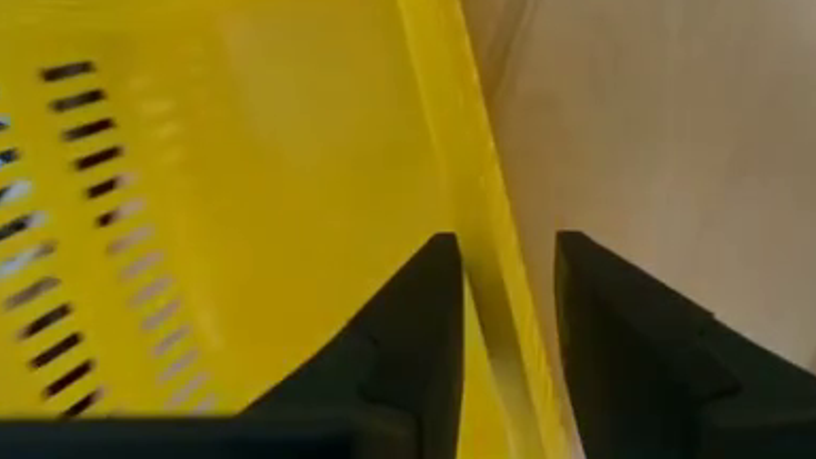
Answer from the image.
How big a vertical shift, in the gripper's frame, aims the gripper at the yellow basket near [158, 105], in m? Number only. Use signs: + is up.
Answer:
+0.007
Am I to the right of the yellow basket, meaning I should slide left? Reply YES or NO.
Answer:
YES
Distance of the yellow basket from the lens, in m? Number only.
Answer:
0.167
